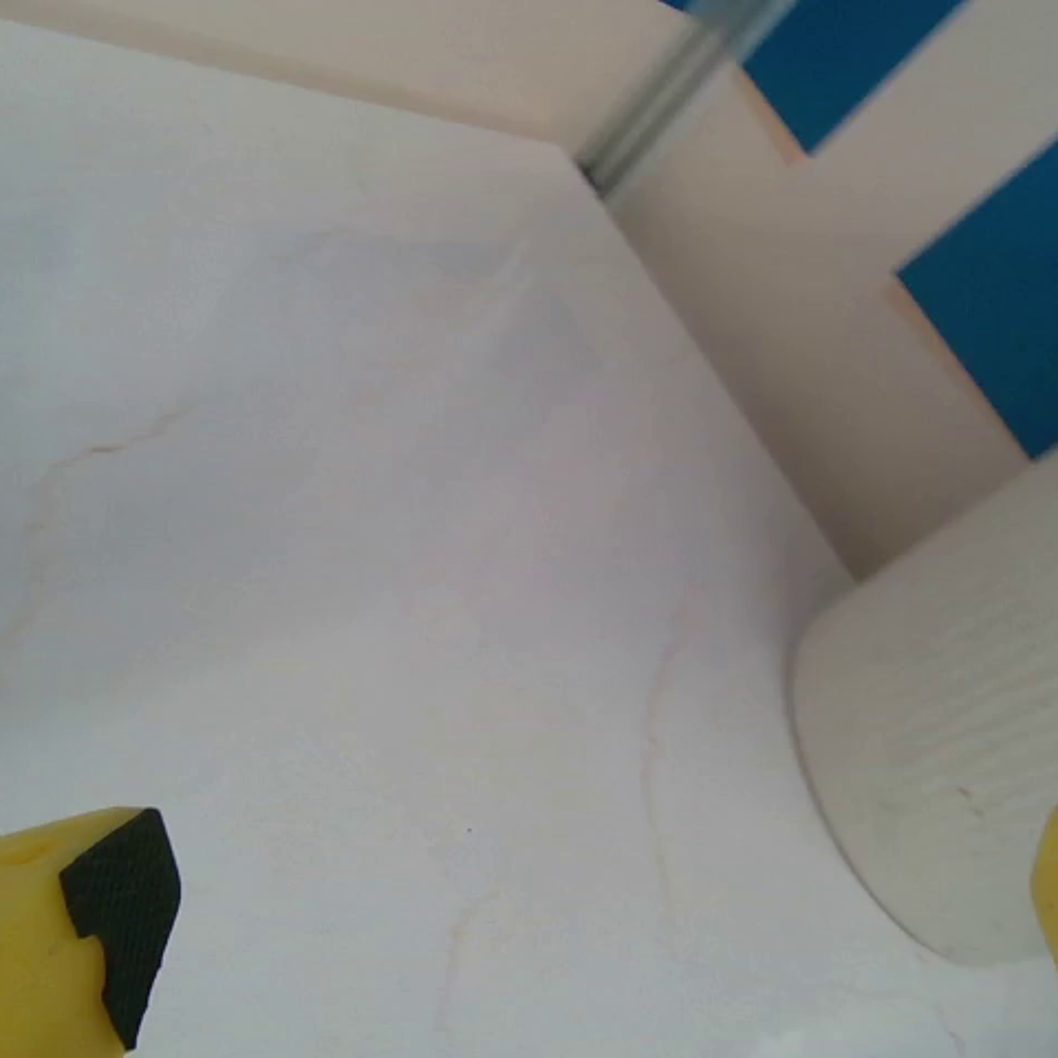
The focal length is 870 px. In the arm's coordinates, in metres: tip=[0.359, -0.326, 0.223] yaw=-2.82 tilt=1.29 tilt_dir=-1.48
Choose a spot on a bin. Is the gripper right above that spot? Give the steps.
Bin: pixel (1050, 706)
Where the gripper would land: below the picture
Offset right in the picture ≈ 0.300 m
Offset up in the picture ≈ 0.161 m
Picture right, in the arm's axes = (cos(yaw), sin(yaw)) = (cos(-2.82), sin(-2.82)) = (-0.949, -0.316)
Picture up, in the arm's axes = (-sin(yaw), cos(yaw)) = (0.316, -0.949)
Move = offset right × picture right + offset up × picture up = 0.300 × (-0.949, -0.316) + 0.161 × (0.316, -0.949) = (-0.234, -0.248) m
Target = tip + move = (0.359, -0.326) + (-0.234, -0.248) = (0.125, -0.574) m
Length of the move = √((-0.234)² + (-0.248)²) = 0.341 m
Lined up (within 0.02 m)? 0.341 ≥ 0.02, so no
